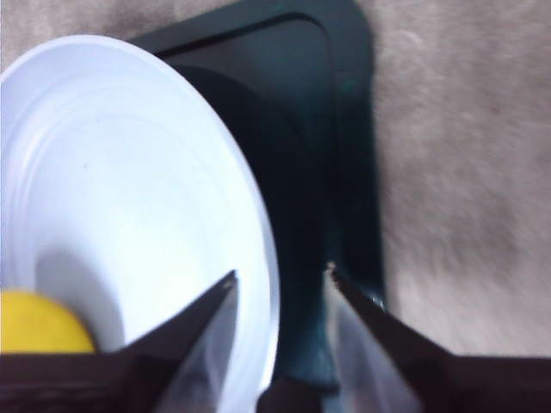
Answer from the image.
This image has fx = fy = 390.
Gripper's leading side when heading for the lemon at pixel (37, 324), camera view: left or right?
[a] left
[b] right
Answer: a
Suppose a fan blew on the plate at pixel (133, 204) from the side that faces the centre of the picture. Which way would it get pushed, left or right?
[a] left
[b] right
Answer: a
